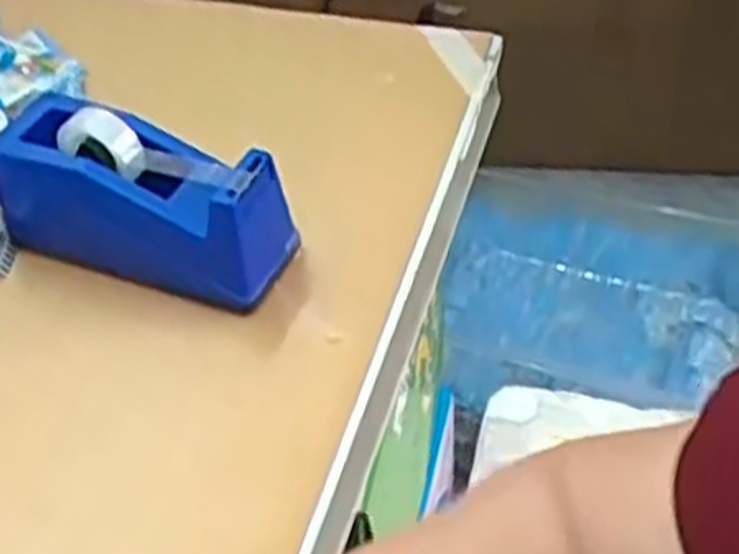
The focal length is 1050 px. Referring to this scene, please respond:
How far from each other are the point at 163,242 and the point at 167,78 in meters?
0.258

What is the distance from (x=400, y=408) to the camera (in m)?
0.581

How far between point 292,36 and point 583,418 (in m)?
0.435

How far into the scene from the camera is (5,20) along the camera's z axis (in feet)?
2.441

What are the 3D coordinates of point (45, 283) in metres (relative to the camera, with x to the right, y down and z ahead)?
(-0.171, 0.004, 0.555)

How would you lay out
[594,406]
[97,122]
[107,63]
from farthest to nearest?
[594,406] → [107,63] → [97,122]

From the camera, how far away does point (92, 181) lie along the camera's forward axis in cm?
51.3

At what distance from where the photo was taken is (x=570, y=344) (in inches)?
48.35

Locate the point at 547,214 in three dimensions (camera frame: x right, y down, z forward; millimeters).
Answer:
(206, -73, 1213)

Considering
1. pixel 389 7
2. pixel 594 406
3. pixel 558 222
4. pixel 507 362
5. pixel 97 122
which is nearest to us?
pixel 97 122

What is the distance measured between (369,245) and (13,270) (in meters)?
0.273

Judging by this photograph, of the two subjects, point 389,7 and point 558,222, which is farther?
point 389,7

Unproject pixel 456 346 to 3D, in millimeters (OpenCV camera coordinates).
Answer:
(86, 68, 1025)

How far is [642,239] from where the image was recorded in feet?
3.796

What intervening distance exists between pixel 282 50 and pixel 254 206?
21.8cm

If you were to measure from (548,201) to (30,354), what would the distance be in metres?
0.793

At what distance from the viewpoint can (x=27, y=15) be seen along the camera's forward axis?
2.424 feet

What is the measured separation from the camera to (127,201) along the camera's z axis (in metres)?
0.514

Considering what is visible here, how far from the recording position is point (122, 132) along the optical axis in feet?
1.705

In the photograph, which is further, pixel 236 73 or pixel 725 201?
pixel 725 201

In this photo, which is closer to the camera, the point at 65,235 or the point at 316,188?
the point at 65,235

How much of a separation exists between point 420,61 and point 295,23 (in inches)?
3.42

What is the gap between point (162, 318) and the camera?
52.7 cm
